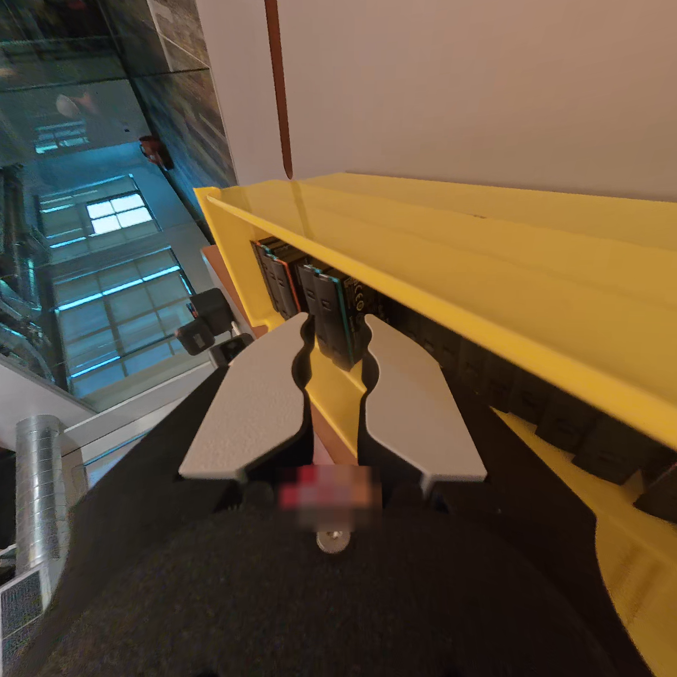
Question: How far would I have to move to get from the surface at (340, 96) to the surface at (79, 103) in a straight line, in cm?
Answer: 645

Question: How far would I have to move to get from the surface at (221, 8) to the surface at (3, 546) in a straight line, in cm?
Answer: 424

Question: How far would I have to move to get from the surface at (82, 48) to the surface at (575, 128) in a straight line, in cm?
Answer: 610

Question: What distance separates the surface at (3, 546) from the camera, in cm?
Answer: 252

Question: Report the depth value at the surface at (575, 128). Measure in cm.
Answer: 10

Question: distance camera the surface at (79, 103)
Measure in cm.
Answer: 419

